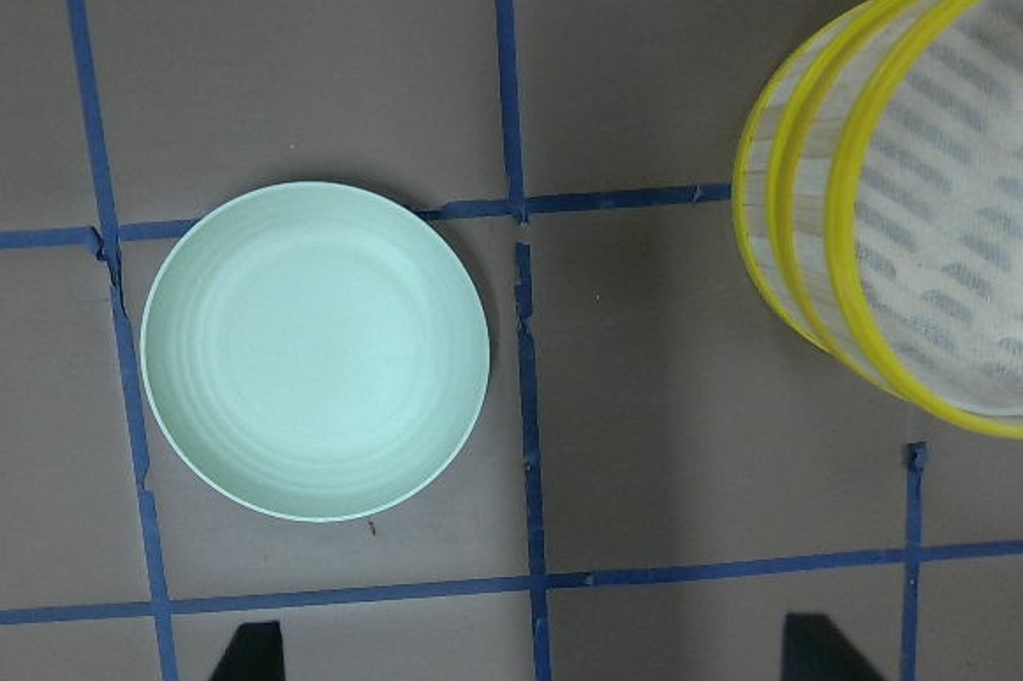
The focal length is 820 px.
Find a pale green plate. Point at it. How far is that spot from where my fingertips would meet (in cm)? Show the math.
Where the fingertips would meet: at (527, 640), depth ≈ 16.0 cm
Pale green plate: at (316, 349), depth ≈ 48.9 cm
Ahead = object depth − fingertip depth = 48.9 − 16.0 = 32.9 cm
Right of the fingertips ≈ -10.1 cm
Down from the fingertips ≈ -5.7 cm
Total distance = √(ahead² + right² + down²) = √(32.9² + (-10.1)² + (-5.7)²) = 34.9 cm
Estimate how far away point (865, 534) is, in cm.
52.1
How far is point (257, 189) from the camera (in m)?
0.48
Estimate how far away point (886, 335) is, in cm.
40.5
